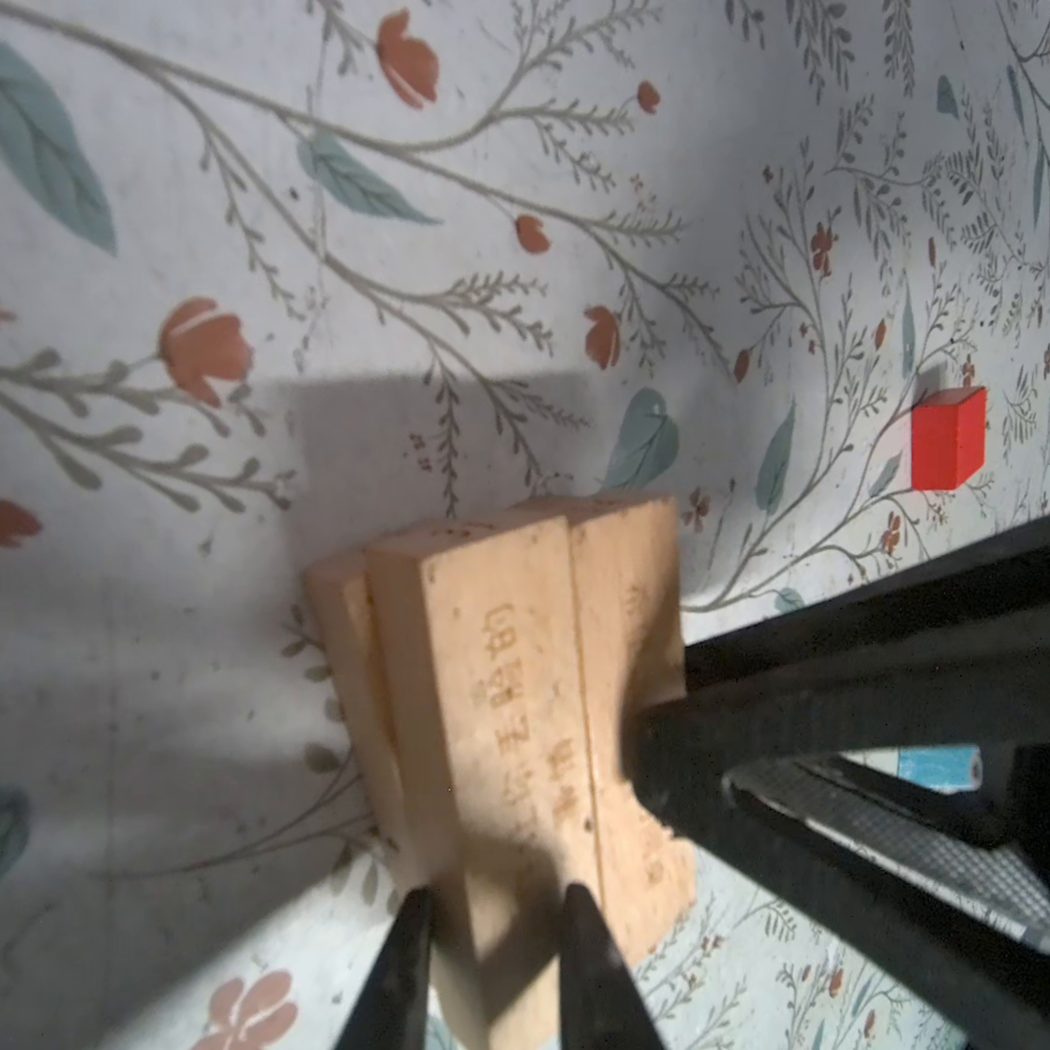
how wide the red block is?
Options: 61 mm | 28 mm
28 mm
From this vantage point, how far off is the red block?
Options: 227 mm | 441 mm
227 mm
